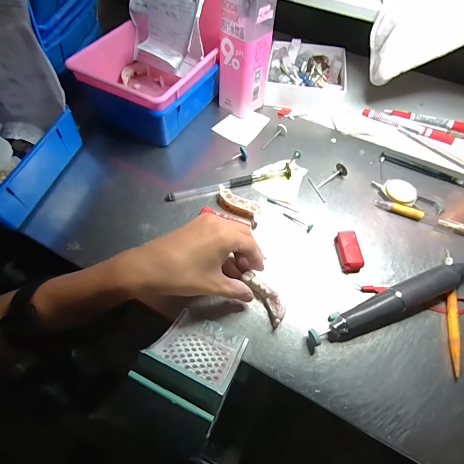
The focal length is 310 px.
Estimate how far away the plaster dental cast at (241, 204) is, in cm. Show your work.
Edge pixels: (218, 190), (258, 218)
Physical size ≈ 6.0 cm
Apparent size = √((258 − 218)² + (218 − 190)²) = 49 px
Distance = focal length × physical size ÷ apparent size = 310 × 6.0 ÷ 49 = 38.0 cm
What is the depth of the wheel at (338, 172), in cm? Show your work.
Edge pixels: (316, 186), (347, 171)
Physical size ≈ 4.6 cm
Apparent size = √((347 − 316)² + (186 − 171)²) = 34 px
Distance = focal length × physical size ÷ apparent size = 310 × 4.6 ÷ 34 = 41.9 cm
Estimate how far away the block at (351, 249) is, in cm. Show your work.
Edge pixels: (343, 231), (354, 273)
Physical size ≈ 5.0 cm
Apparent size = √((354 − 343)² + (273 − 231)²) = 43 px
Distance = focal length × physical size ÷ apparent size = 310 × 5.0 ÷ 43 = 36.0 cm
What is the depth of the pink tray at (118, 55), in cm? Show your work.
Edge pixels: (65, 60), (217, 60)
Physical size ≈ 21.5 cm
Apparent size = 217 − 65 = 152 px
Distance = focal length × physical size ÷ apparent size = 310 × 21.5 ÷ 152 = 43.8 cm
